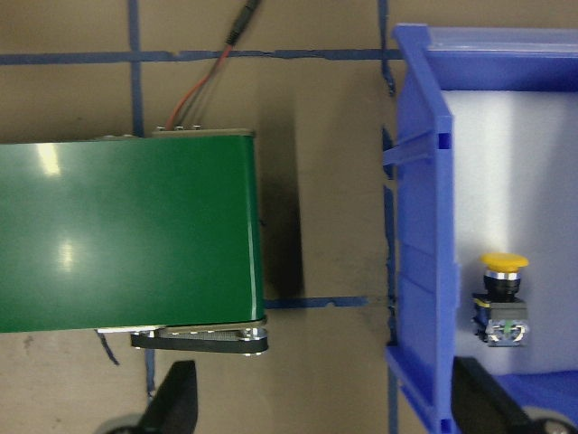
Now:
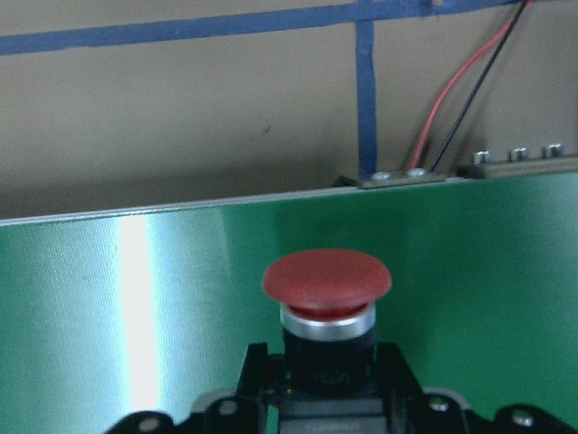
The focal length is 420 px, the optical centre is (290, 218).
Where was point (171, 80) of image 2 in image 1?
[22, 87]
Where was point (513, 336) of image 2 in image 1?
[174, 223]
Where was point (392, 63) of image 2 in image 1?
[151, 85]
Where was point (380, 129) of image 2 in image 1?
[145, 122]
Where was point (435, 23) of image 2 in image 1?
[175, 65]
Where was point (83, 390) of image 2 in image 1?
out of view
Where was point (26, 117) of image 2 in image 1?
out of view
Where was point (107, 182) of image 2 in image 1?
out of view
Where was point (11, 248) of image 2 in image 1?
out of view
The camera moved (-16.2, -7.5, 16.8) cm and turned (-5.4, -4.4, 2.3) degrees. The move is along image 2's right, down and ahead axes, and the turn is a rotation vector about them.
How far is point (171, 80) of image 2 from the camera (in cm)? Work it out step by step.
Same point in image 1: (22, 87)
Lens distortion: small
Corrected for the turn = (22, 87) rotated by (5.4, 4.4, -2.3) degrees = (52, 60)
Disparity in x = 52 − 171 = -119 px
Pixels from centre = 52 − 290 = -238 px
Depth = (focal length × move right − pixels from centre × move ahead) ÷ disparity = (420 × (-16.2) − (-238) × 16.8) ÷ (-119) = (-6804 − (-3998.4)) ÷ (-119) = -2805.6 ÷ (-119) = 23.6 cm
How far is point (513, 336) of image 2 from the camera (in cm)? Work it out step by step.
Same point in image 1: (174, 223)
Lens distortion: small
Corrected for the turn = (174, 223) rotated by (5.4, 4.4, -2.3) degrees = (207, 188)
Disparity in x = 207 − 513 = -306 px
Pixels from centre = 207 − 290 = -83 px
Depth = (focal length × move right − pixels from centre × move ahead) ÷ disparity = (420 × (-16.2) − (-83) × 16.8) ÷ (-306) = (-6804 − (-1394.4)) ÷ (-306) = -5409.6 ÷ (-306) = 17.7 cm
